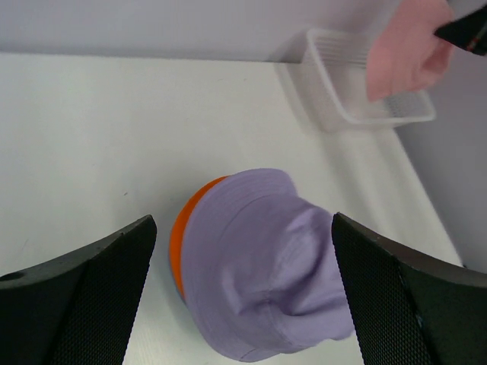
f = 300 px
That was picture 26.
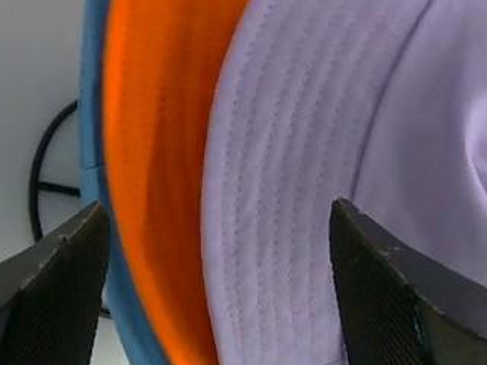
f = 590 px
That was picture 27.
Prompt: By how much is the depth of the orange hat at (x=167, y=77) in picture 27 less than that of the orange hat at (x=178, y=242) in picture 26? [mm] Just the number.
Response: 152

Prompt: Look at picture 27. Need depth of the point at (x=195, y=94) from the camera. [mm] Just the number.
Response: 214

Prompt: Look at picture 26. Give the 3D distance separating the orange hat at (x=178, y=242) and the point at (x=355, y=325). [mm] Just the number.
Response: 272

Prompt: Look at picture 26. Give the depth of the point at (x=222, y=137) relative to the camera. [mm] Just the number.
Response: 605

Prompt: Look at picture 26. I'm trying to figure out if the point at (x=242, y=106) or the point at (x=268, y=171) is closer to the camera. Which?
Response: point at (x=268, y=171)

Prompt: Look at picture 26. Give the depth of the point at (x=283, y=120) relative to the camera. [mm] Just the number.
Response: 694

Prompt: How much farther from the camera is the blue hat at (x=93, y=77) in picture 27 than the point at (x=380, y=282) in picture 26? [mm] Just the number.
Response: 109

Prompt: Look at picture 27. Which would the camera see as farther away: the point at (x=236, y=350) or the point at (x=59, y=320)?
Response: point at (x=236, y=350)

